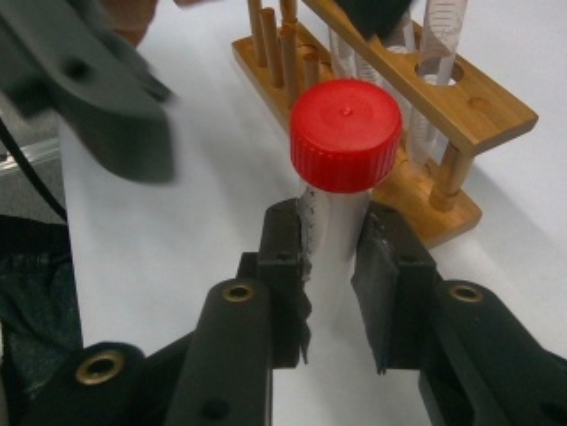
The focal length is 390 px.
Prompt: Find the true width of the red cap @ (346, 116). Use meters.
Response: 0.015 m

